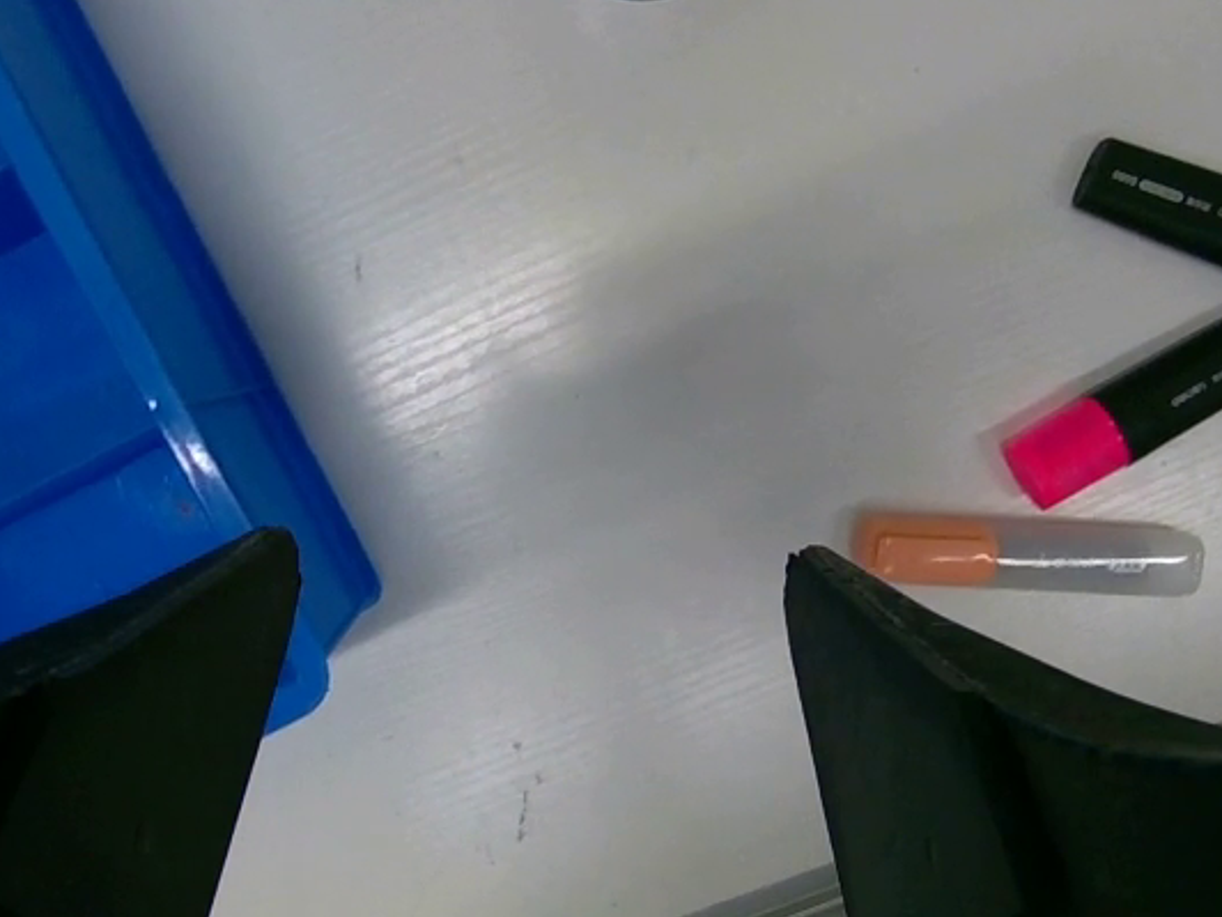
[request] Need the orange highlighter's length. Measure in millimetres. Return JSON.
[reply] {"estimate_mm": 120}
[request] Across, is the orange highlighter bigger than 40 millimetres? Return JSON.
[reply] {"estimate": false}
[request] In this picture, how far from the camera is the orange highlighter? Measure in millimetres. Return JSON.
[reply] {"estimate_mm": 307}
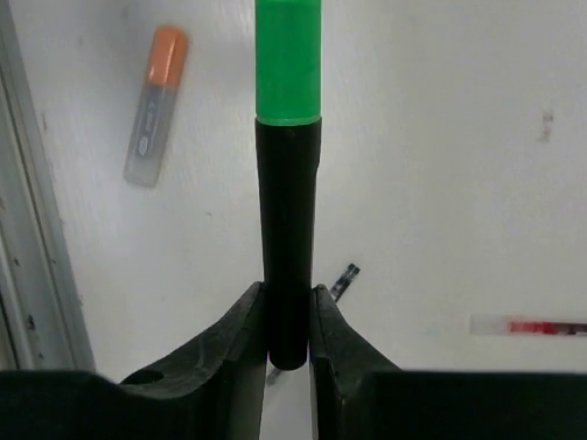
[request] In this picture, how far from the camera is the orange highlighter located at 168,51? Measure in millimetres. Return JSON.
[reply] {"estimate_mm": 331}
